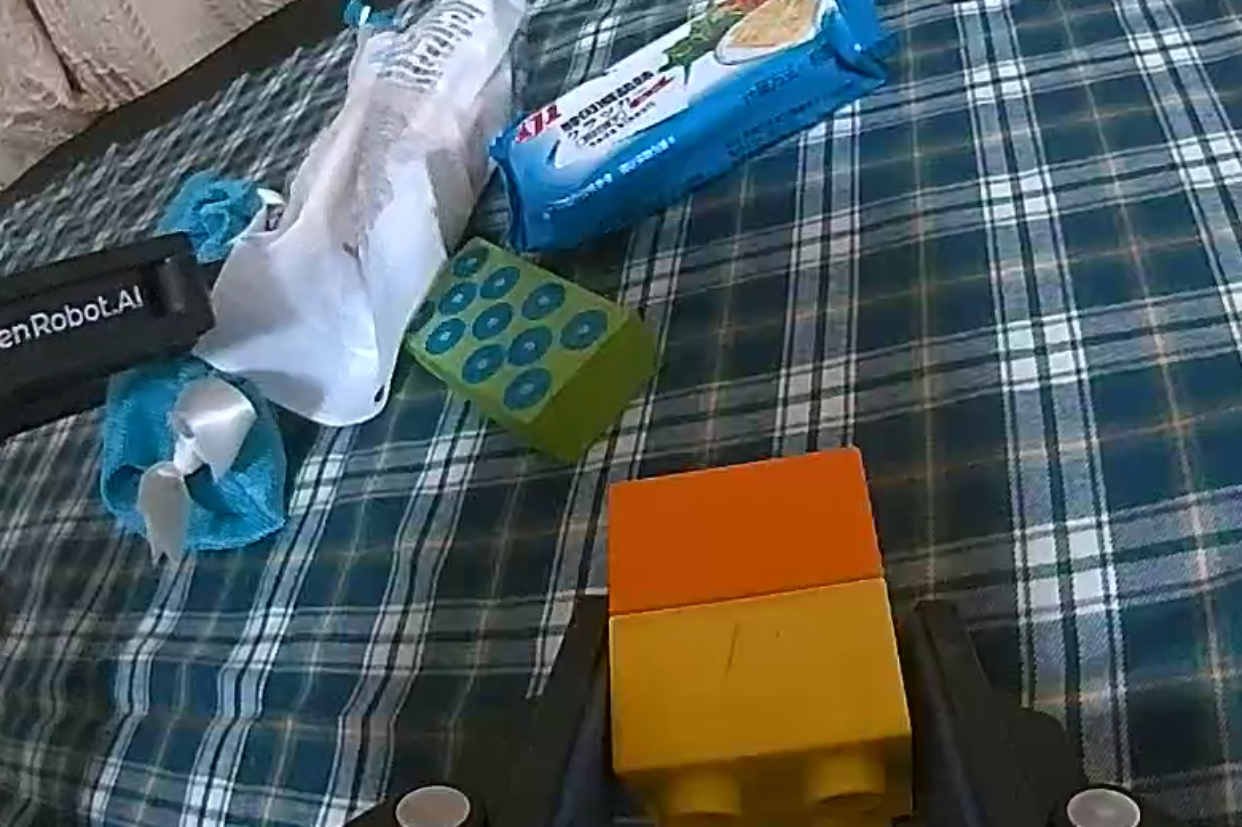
Prompt: In the picture, would the white bag @ (377, 230) be moved right or left to get to the orange block @ (738, 509)?
Response: Right.

Prompt: For a robot that picked up the green block @ (536, 362), which way would it carry it to reach the orange block @ (738, 509), left or right in the frame?
Response: Right.

Prompt: For the orange block @ (738, 509) to reach the white bag @ (377, 230), which depth direction relative to the camera is needed: farther or closer?
Response: Farther.

Prompt: If the robot picked up the orange block @ (738, 509) and carried it to the green block @ (536, 362), would that object end up farther from the camera or closer to it than where it started?
Response: Farther.

Prompt: Horizontal direction for moving the white bag @ (377, 230) to the yellow block @ (759, 700)? (left/right)
Response: Right.

Prompt: To reach the blue snack packet, which way would the white bag @ (377, 230) need to slide across the image, right or left?
Response: Right.

Prompt: Is the green block @ (536, 362) narrow enough for the jaws at an opening of 7 centimetres? Write 1 for yes and 0 for no.
Response: 1

Prompt: To get the white bag @ (377, 230) over to the yellow block @ (759, 700), would it have to move closer to the camera or farther from the camera?
Response: Closer.

